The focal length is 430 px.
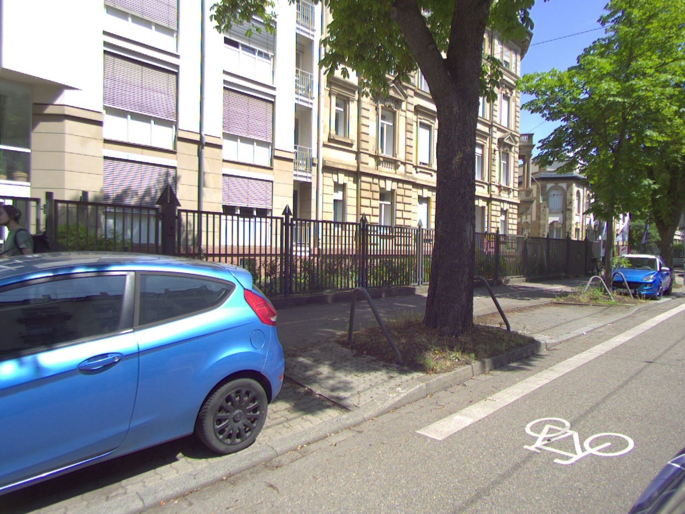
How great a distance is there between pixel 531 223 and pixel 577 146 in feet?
92.6

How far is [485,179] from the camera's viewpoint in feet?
89.9

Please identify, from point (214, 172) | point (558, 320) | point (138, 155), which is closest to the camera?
point (558, 320)

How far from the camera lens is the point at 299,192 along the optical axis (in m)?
18.1

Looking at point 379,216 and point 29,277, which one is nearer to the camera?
point 29,277

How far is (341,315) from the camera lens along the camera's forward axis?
28.2 feet

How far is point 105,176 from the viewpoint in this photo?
12.3m

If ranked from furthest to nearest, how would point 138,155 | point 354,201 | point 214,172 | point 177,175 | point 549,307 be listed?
point 354,201, point 214,172, point 177,175, point 138,155, point 549,307

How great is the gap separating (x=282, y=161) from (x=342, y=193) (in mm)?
3544

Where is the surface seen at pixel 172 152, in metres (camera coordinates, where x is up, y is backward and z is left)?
(3.23, -13.59, 5.47)

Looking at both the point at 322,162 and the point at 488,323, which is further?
the point at 322,162

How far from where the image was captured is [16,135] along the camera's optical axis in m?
13.6

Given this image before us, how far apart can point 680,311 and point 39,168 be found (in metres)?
17.6

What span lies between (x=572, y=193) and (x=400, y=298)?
34380 mm

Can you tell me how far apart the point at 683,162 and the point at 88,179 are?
23.6 m

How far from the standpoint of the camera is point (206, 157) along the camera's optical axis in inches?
566

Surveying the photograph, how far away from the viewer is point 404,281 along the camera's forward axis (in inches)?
524

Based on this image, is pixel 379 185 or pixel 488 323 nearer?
pixel 488 323

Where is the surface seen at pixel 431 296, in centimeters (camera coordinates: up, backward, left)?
(-60, -679, -141)

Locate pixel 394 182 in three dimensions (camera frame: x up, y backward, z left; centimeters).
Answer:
(353, -2097, -256)

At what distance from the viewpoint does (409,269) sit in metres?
13.2

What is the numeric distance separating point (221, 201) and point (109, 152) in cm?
377

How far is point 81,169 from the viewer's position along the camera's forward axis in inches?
467
